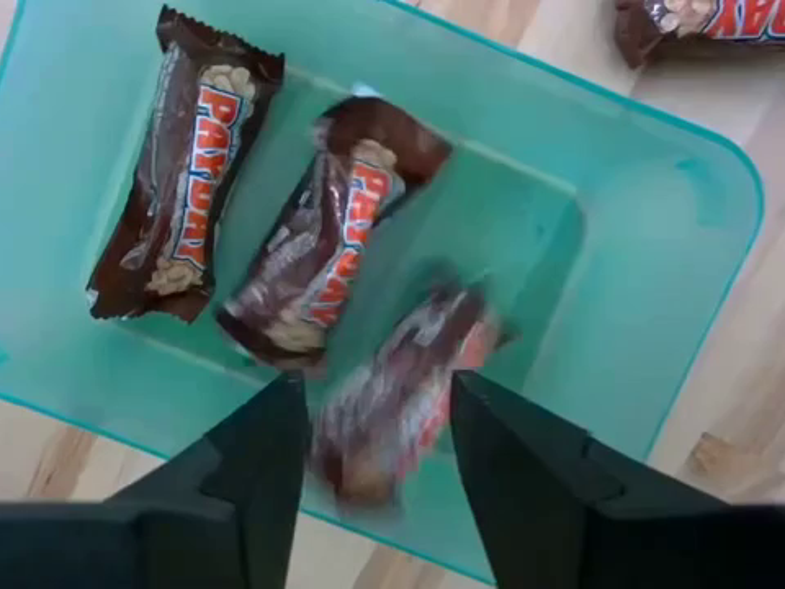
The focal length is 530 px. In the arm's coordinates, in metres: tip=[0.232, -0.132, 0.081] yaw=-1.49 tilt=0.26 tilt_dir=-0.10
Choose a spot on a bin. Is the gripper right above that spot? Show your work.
Bin: pixel (654, 246)
Going straight down, the gripper lands at: (348, 328)
Error right in the picture ≈ 0.116 m
Error up in the picture ≈ 0.031 m
Picture right, in the arm's axes = (cos(yaw), sin(yaw)) = (cos(-1.49), sin(-1.49)) = (0.081, -0.997)
Picture up, in the arm's axes = (-sin(yaw), cos(yaw)) = (0.997, 0.081)
Move = error right * picture right + error up * picture up = 0.116 * (0.081, -0.997) + 0.031 * (0.997, 0.081) = (0.040, -0.113) m
New position = tip + move = (0.232, -0.132) + (0.040, -0.113) = (0.272, -0.245) m
Distance to move = sqrt(0.040^2 + (-0.113)^2) = 0.120 m
Lined up (within 0.02 m)? 0.120 >= 0.02, so no
